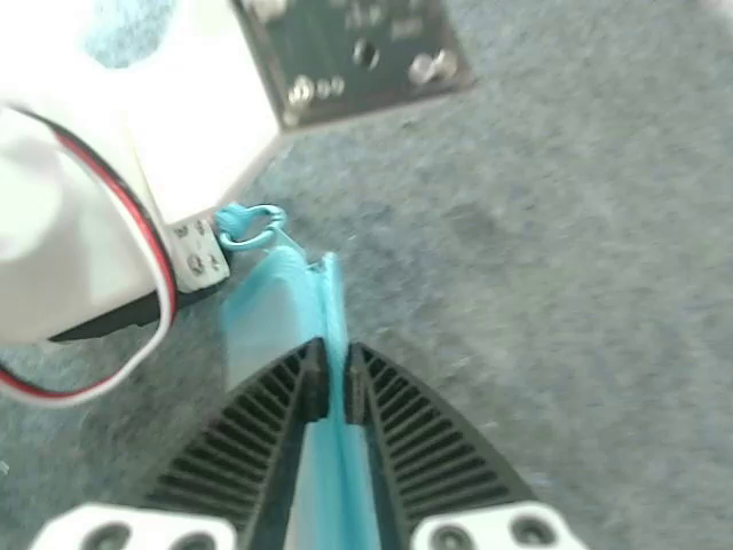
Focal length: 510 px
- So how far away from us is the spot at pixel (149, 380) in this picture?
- 22.2cm
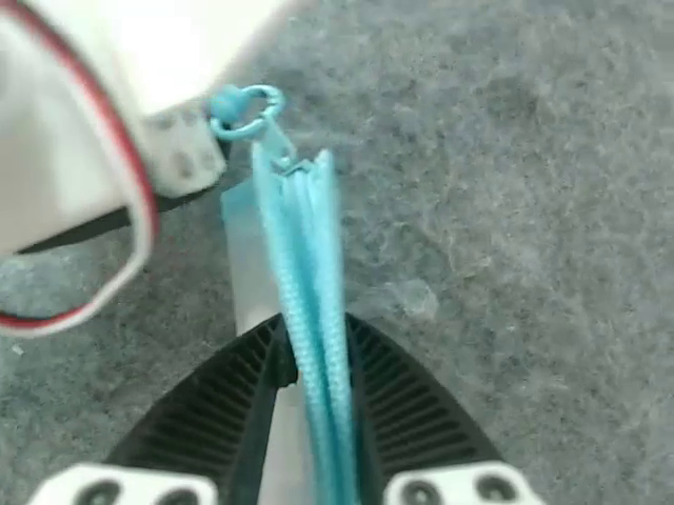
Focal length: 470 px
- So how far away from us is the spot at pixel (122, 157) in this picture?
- 8.0cm
